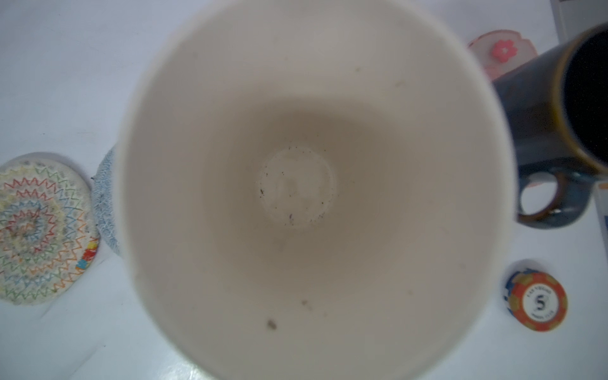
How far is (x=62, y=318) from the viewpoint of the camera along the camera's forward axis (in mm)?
170

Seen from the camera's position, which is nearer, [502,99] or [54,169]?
[502,99]

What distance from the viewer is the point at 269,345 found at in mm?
61

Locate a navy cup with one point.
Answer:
[559,131]

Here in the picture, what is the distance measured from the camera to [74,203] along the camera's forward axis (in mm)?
167

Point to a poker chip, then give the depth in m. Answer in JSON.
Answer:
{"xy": [537, 301], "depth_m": 0.158}

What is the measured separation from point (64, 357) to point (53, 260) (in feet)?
0.24

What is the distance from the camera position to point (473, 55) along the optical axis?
0.17 m

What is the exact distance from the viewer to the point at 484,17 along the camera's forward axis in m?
0.17

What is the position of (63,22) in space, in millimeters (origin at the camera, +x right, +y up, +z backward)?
(-195, 123, -177)

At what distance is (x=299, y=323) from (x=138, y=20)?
0.786 ft

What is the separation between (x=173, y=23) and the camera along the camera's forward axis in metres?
0.18

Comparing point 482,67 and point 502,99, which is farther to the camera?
point 482,67

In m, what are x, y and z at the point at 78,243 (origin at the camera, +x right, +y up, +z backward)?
(-0.170, -0.047, -0.166)

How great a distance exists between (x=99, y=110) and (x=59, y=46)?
0.205 ft

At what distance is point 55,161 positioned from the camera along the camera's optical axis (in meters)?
0.17

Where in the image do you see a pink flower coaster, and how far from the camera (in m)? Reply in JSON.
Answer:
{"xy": [499, 52], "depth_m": 0.171}

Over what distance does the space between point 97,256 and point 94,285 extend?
0.072 feet

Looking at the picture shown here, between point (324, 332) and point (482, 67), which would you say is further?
point (482, 67)

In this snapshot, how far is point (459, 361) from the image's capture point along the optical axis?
0.546ft
